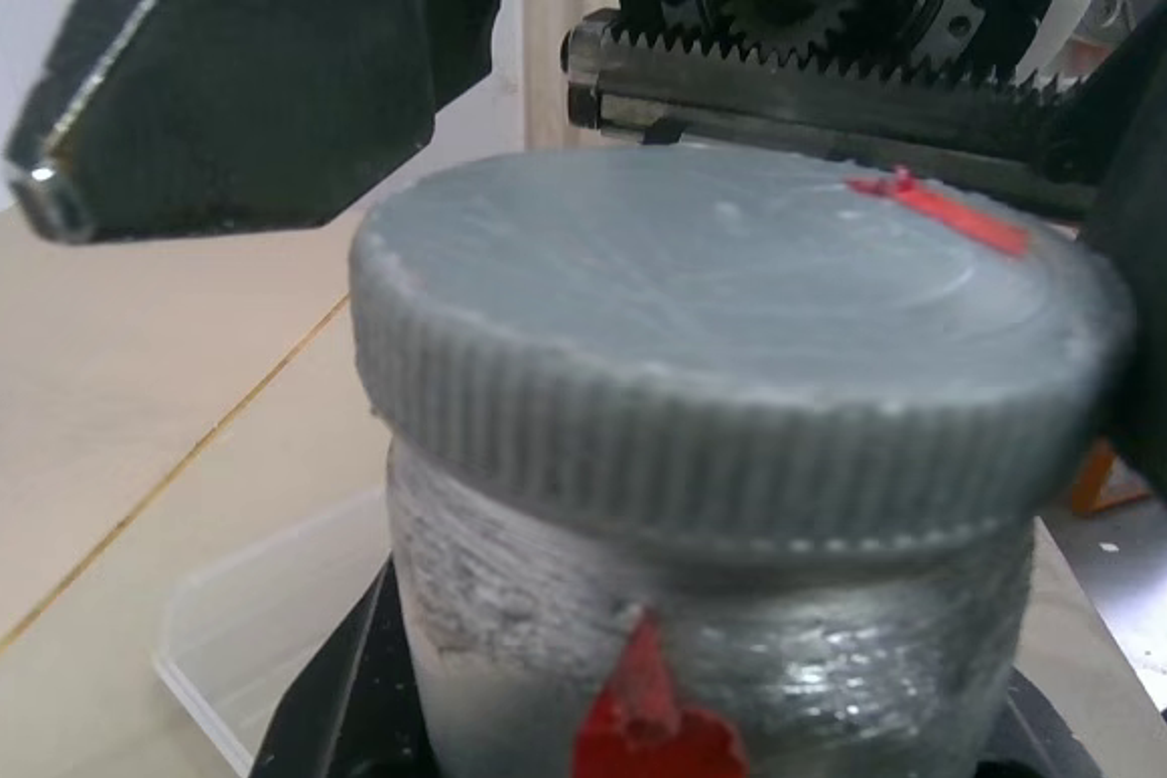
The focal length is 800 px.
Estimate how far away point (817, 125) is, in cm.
9.9
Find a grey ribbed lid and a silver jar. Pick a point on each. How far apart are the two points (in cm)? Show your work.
Grey ribbed lid: pixel (611, 383), depth ≈ 4.9 cm
Silver jar: pixel (710, 387), depth ≈ 4.8 cm
Gap across the image ≈ 0.6 cm
Depth gap = 4.9 − 4.8 = 0.1 cm
Total distance = √(gap across the image² + depth gap²) = √(0.6² + 0.1²) = 0.6 cm
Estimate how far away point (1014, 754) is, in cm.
6.1
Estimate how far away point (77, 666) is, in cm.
24.8
